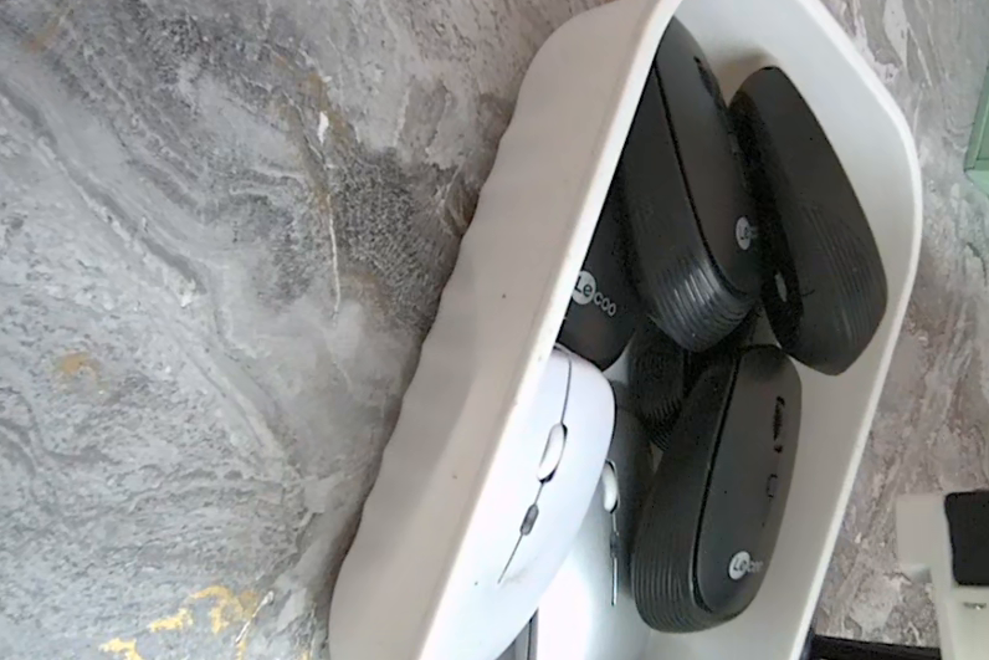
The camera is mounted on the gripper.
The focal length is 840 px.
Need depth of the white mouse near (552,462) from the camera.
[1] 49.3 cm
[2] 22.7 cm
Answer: 2
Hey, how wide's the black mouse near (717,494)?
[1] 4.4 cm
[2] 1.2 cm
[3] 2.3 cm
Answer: 1
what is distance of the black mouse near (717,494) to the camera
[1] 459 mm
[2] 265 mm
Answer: 2
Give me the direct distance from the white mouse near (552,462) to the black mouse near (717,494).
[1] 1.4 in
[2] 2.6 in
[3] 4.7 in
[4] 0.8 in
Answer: 2
